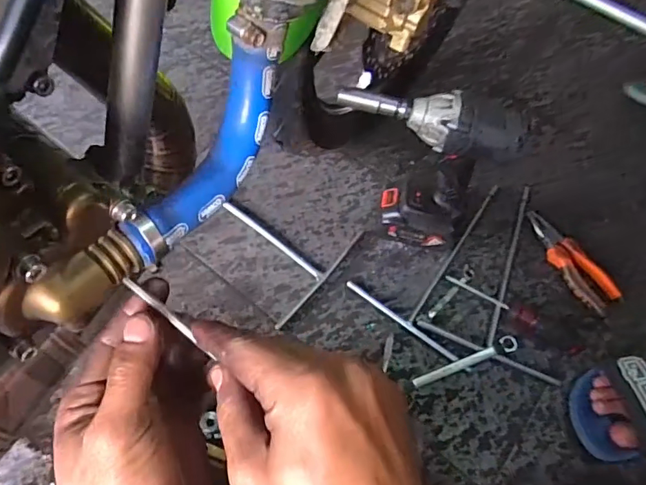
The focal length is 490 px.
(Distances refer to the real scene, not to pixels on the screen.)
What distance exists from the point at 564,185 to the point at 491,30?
0.346m

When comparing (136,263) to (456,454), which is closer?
(136,263)

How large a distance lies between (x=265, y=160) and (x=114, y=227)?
21.20 inches

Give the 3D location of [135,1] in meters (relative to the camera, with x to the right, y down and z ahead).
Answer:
(-0.092, -0.118, 0.233)

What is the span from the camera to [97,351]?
25.7 centimetres

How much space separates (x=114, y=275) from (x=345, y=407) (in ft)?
0.423

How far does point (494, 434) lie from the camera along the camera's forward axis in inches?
24.27

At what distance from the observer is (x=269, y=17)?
24.5cm

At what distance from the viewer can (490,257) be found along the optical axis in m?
0.731

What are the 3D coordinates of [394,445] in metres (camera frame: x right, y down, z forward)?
(0.030, 0.088, 0.216)

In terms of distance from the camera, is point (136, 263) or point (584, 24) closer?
point (136, 263)

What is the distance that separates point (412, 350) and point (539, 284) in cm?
22.2

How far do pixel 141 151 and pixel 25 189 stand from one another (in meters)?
0.090

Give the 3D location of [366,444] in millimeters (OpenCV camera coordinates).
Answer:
(17, 82, 202)

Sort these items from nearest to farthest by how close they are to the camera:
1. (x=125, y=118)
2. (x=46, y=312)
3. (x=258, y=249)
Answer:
(x=46, y=312) < (x=125, y=118) < (x=258, y=249)

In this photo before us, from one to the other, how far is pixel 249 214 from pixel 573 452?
511 millimetres

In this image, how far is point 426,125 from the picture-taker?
547 millimetres

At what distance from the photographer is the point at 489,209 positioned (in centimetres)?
76.1

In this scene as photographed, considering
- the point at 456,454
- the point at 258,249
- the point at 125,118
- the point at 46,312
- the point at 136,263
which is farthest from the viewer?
the point at 258,249

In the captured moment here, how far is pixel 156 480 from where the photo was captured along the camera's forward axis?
219 millimetres

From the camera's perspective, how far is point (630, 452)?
0.597m

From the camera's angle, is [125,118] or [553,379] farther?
[553,379]

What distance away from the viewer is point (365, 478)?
0.197 metres
